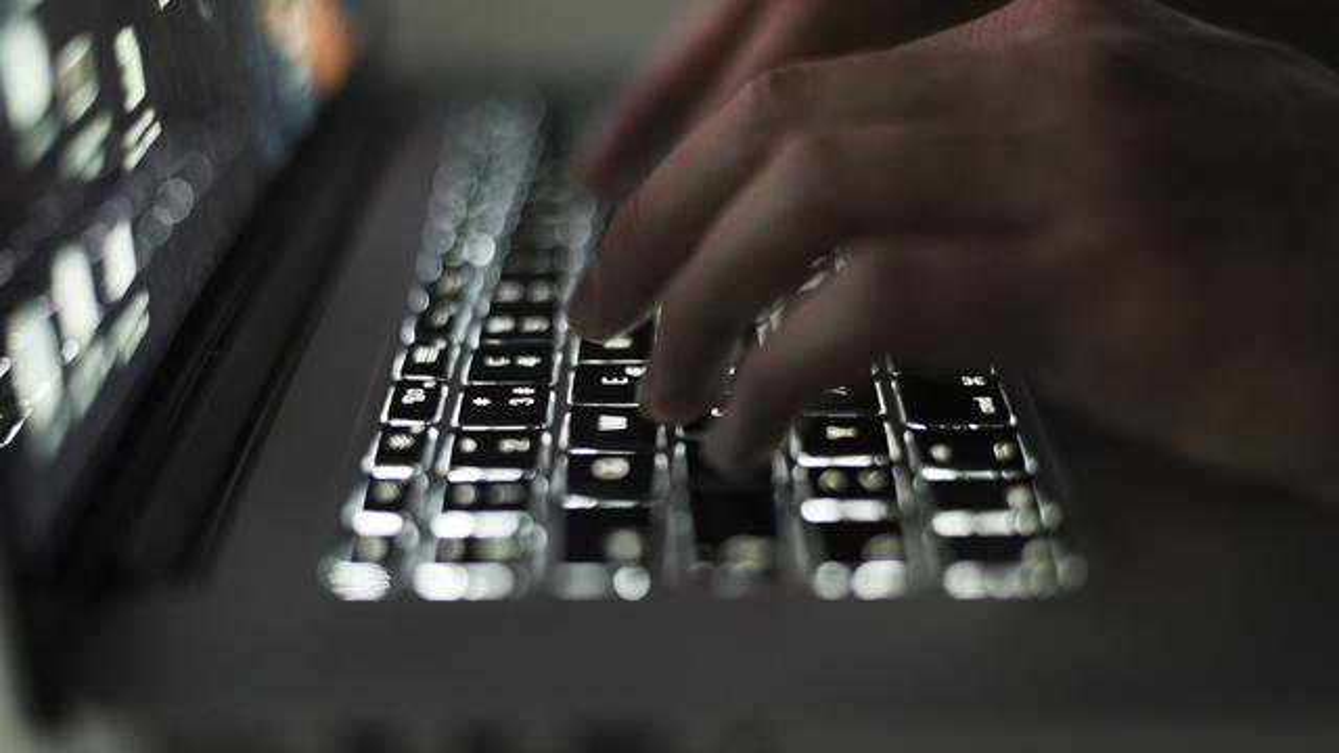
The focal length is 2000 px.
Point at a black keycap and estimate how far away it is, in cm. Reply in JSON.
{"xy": [984, 496], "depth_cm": 29.5}
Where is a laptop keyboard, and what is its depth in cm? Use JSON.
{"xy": [641, 490], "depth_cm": 29.8}
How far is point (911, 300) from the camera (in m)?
0.278
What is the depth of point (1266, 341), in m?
0.285
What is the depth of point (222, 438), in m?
0.314
